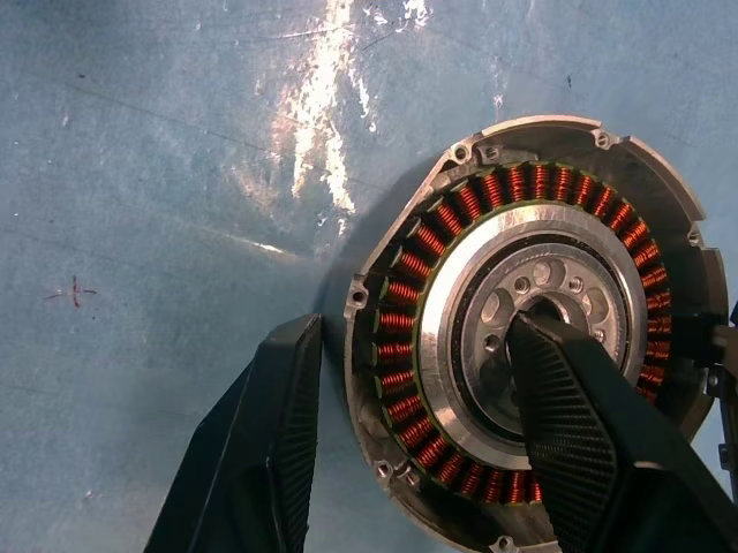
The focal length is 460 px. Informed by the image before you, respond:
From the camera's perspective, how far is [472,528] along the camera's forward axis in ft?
0.33

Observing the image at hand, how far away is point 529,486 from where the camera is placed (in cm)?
10.4

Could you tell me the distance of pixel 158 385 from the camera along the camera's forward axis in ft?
0.35

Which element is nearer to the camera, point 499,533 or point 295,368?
point 295,368

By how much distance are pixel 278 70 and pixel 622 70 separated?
11.0 cm

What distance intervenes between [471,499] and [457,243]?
0.187 feet

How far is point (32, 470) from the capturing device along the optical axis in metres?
0.10

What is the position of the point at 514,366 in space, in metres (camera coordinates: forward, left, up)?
(0.095, -0.031, -0.018)

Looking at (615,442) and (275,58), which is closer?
(615,442)

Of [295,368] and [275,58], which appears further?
[275,58]

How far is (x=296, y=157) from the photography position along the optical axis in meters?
0.11

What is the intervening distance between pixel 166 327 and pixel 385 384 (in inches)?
2.08

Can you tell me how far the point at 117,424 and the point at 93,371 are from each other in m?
0.01

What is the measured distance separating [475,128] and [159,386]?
4.17 inches

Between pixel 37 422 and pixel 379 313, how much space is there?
0.08 metres

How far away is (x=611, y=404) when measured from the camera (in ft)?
0.22

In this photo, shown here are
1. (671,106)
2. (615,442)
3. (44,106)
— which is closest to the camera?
(615,442)

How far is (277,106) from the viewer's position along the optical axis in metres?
0.11

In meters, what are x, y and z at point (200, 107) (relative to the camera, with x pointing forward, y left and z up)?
(0.105, 0.039, 0.040)

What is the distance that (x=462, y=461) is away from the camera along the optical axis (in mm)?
101

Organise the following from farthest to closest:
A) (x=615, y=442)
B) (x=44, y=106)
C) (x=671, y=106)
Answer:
(x=671, y=106)
(x=44, y=106)
(x=615, y=442)

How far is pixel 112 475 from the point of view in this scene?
0.10 m

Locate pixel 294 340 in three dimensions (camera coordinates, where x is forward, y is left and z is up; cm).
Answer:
(8.4, 1.3, -1.1)
